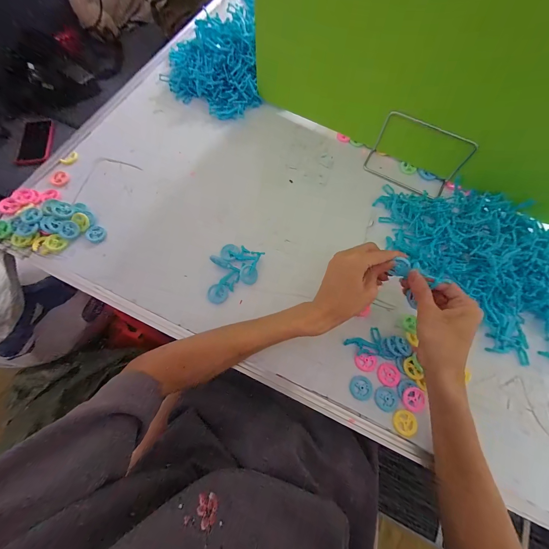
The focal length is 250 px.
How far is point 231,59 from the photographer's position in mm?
489

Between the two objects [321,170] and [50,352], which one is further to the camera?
[50,352]

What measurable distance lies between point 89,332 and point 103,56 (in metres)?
0.927

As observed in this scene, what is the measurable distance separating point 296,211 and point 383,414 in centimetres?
33.4

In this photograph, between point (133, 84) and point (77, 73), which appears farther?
point (77, 73)

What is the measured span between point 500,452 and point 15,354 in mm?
849

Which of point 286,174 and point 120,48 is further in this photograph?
point 120,48

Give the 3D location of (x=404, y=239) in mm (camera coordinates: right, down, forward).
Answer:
(217, -59, 412)

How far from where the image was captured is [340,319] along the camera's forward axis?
0.298 m

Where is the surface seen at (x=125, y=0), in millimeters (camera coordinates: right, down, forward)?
(-540, -995, 899)

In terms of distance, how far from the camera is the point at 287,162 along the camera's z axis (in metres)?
0.475

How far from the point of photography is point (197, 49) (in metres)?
0.493

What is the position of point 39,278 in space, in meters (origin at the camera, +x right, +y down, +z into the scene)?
(-0.461, 0.008, 0.486)

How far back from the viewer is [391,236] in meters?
0.416

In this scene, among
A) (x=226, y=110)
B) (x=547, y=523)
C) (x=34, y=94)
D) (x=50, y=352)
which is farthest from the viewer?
(x=34, y=94)

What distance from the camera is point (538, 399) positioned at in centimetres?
34.1

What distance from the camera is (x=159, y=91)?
52.6cm

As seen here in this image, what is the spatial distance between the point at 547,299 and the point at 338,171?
1.231 feet

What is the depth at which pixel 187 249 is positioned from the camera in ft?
1.295

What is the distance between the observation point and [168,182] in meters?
0.437

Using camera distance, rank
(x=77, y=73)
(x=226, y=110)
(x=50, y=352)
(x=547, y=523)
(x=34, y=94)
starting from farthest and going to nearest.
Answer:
(x=77, y=73) → (x=34, y=94) → (x=50, y=352) → (x=226, y=110) → (x=547, y=523)

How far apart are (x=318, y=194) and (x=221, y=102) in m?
0.279

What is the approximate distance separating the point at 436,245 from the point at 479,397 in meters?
0.226
